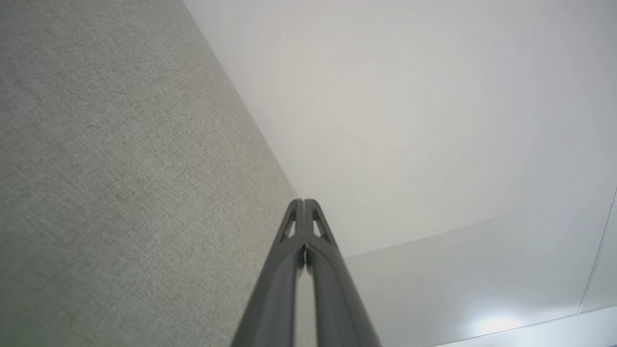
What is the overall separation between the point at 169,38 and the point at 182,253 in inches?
10.19

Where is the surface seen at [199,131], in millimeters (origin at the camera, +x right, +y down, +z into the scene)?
(-124, -38, 266)

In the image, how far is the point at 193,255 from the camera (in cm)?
19.8

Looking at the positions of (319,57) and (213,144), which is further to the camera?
(319,57)

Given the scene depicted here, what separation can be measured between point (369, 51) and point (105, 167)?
0.526 meters

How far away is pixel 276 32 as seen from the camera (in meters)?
0.526

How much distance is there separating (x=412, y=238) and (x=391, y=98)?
494 mm

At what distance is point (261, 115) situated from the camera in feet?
2.054

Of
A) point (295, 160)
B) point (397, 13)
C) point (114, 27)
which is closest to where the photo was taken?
point (114, 27)

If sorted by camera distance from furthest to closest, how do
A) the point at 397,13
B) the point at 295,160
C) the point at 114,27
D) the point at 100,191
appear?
the point at 295,160
the point at 397,13
the point at 114,27
the point at 100,191

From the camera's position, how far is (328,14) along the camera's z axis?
50.0 centimetres

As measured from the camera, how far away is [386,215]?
2.500ft

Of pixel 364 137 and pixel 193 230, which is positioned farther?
pixel 364 137

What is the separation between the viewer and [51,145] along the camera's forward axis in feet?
0.445

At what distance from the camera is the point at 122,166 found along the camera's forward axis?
172 millimetres

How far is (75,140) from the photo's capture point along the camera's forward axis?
14.8 centimetres

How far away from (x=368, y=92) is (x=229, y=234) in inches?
18.48

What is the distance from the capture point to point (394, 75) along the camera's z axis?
1.787 feet

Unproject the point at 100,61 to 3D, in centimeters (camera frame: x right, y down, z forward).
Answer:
(-16.9, -8.4, 18.5)

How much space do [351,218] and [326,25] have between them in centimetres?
56.1

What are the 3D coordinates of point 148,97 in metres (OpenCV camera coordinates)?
(-0.149, -0.063, 0.216)

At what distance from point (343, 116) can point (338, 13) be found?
0.227 meters

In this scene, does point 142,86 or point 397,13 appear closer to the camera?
point 142,86
